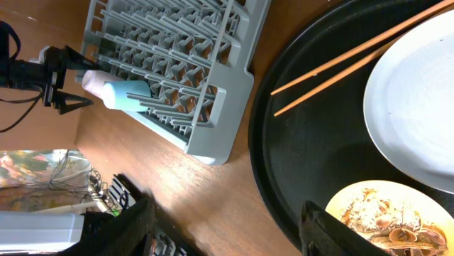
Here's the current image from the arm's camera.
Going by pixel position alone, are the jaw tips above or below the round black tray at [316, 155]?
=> In the camera image, the jaw tips are below the round black tray at [316, 155].
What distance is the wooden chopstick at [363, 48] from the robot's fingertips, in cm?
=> The gap is 29.9 centimeters.
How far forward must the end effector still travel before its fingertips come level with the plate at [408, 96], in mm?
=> I'd say 184 millimeters.
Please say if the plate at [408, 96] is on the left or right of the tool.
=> My answer: right.
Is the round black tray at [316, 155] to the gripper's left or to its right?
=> I'm going with right.
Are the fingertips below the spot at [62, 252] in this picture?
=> No.
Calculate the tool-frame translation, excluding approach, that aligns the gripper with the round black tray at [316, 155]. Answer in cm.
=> Move 12.7 centimeters right and 10.0 centimeters down.
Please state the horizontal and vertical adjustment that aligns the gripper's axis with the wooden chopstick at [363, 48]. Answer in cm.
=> It's 17.6 centimeters right and 4.1 centimeters up in the gripper's frame.
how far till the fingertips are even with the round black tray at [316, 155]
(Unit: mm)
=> Looks like 208 millimeters.
